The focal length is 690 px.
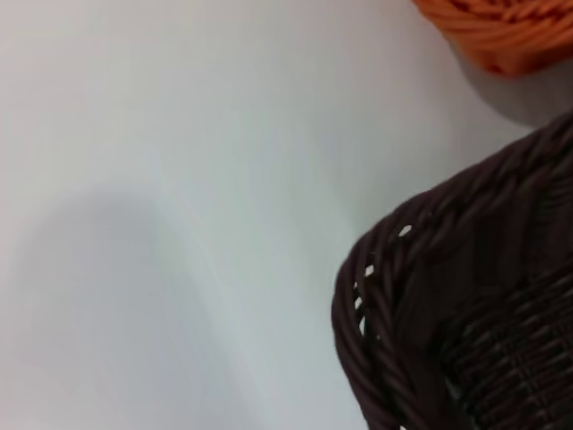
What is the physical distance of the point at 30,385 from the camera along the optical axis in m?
0.303

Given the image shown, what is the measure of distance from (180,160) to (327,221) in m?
0.074

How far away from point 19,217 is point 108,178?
4.4 cm

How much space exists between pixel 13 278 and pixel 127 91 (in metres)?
0.100

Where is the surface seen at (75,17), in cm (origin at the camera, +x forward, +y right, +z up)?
(34.2, -10.1, 9.5)

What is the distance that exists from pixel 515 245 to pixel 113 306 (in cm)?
17.3

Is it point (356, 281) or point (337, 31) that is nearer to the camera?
point (356, 281)

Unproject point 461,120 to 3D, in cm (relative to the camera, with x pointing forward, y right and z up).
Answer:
(30.8, 7.8, 4.2)

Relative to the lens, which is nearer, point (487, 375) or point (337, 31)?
point (487, 375)

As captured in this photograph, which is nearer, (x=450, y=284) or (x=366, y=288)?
(x=366, y=288)

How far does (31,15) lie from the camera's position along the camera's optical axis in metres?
0.345

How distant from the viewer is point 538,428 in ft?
0.830

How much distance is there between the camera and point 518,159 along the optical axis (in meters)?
0.198

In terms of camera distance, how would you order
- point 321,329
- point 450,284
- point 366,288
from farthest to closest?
point 321,329 → point 450,284 → point 366,288

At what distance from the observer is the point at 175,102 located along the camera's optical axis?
0.325 meters

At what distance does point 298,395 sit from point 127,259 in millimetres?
97

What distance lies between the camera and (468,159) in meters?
0.303

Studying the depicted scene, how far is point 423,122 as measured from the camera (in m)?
0.310

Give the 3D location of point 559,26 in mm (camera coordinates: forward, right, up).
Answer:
(218, 86, 59)

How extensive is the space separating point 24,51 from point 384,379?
248 mm

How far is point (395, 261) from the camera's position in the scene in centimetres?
19.9

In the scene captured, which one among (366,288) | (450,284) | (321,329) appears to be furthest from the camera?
(321,329)

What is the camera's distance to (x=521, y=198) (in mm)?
206
